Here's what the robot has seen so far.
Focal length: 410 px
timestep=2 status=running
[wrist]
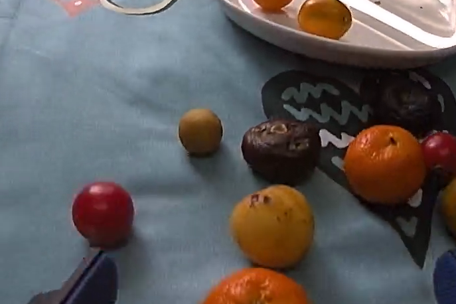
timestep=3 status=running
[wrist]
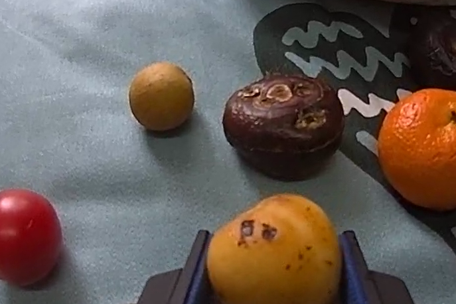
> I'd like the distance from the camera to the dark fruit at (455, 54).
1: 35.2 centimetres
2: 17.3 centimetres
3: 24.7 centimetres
2
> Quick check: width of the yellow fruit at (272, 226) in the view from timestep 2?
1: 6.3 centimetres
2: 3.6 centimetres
2
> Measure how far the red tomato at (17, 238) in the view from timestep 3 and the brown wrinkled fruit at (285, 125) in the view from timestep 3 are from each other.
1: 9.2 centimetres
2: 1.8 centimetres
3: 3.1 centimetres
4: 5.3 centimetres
1
